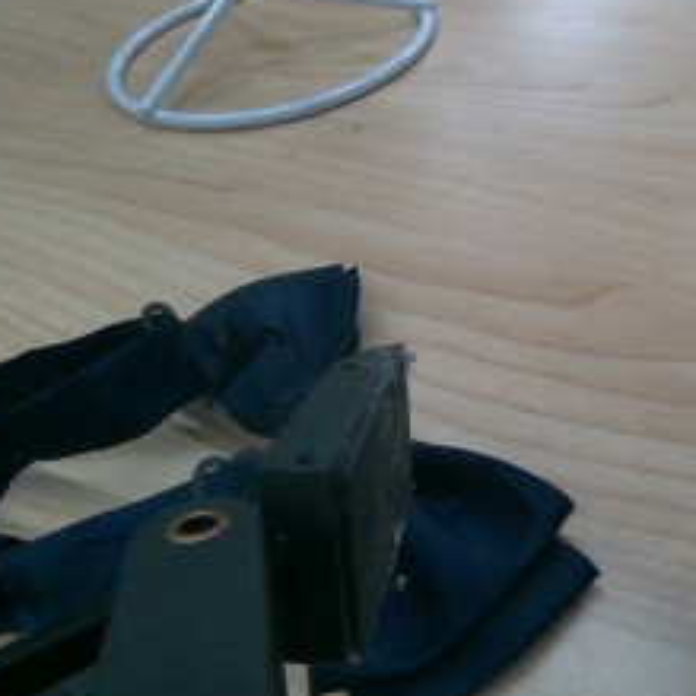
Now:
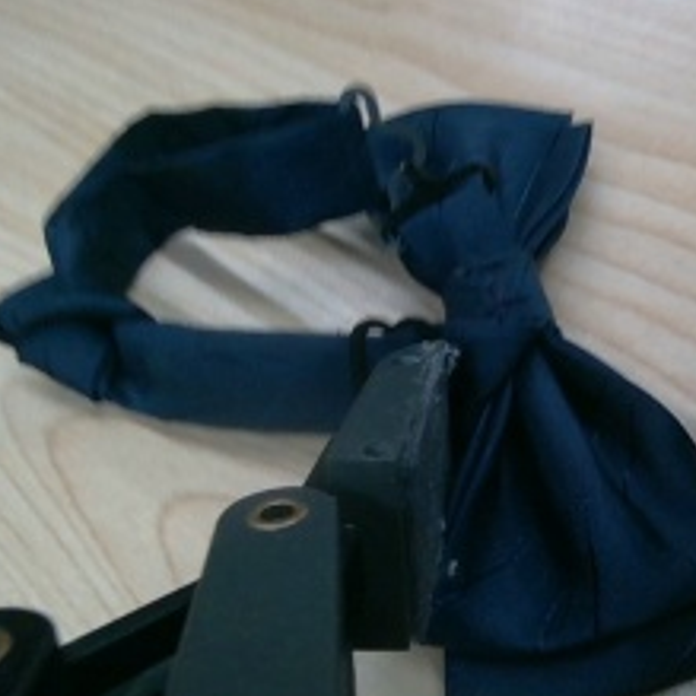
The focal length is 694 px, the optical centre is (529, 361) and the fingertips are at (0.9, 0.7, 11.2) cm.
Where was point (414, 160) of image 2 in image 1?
[217, 340]
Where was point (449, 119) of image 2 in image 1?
[243, 299]
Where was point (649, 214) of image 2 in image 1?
[431, 332]
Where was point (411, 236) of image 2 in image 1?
[232, 398]
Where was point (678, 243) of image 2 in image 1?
[453, 351]
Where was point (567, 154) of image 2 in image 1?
[343, 297]
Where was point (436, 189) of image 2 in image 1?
[244, 355]
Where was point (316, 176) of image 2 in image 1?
[153, 379]
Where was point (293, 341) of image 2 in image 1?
[157, 500]
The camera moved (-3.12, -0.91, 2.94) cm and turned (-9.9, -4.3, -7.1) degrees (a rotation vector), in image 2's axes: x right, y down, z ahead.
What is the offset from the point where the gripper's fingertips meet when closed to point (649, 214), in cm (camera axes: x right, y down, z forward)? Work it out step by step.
Match in image 1: (431, 332)
Lens distortion: small
With the camera's turn undone = (431, 332) rotated by (9.9, 4.3, 7.1) degrees = (494, 202)
Parallax in x = 494 - 649 = -155 px
Pixels from centre = 494 - 529 = -35 px
Depth = (focal length * move right - pixels from centre * move ahead) / parallax = (694 * (-3.12) - (-35) * 2.94) / (-155) = (-2165.28 - (-102.9)) / (-155) = -2062.38 / (-155) = 13.3 cm
Right of the camera = (x - centre x) * depth / focal length = (649 - 529) * 13.3 / 694 = 2.3 cm
Down from the camera = (y - centre y) * depth / focal length = (214 - 361) * 13.3 / 694 = -2.8 cm
From the fingertips = (right, down, depth) - fingertips = (2.3, -2.8, 13.3) - (0.9, 0.7, 11.2) = (1.4, -3.5, 2.1) cm
Between the fingers? no
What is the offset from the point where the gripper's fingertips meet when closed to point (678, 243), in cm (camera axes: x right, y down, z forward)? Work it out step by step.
Match in image 1: (453, 351)
Lens distortion: small
With the camera's turn undone = (453, 351) rotated by (9.9, 4.3, 7.1) degrees = (514, 224)
Parallax in x = 514 - 678 = -164 px
Pixels from centre = 514 - 529 = -15 px
Depth = (focal length * move right - pixels from centre * move ahead) / parallax = (694 * (-3.12) - (-15) * 2.94) / (-164) = (-2165.28 - (-44.1)) / (-164) = -2121.18 / (-164) = 12.9 cm
Right of the camera = (x - centre x) * depth / focal length = (678 - 529) * 12.9 / 694 = 2.8 cm
Down from the camera = (y - centre y) * depth / focal length = (243 - 361) * 12.9 / 694 = -2.2 cm
From the fingertips = (right, down, depth) - fingertips = (2.8, -2.2, 12.9) - (0.9, 0.7, 11.2) = (1.9, -2.9, 1.7) cm
Between the fingers? no
